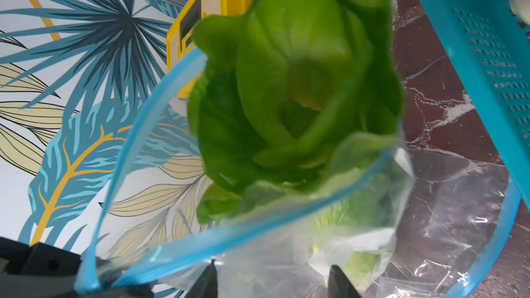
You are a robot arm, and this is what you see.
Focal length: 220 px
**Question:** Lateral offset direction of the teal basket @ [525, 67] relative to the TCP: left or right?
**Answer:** Looks like right.

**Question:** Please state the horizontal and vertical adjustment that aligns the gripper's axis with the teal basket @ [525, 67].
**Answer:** It's 25.7 centimeters to the right and 5.5 centimeters up.

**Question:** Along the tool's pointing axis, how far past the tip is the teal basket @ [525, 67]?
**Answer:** The teal basket @ [525, 67]: 17.7 centimeters.

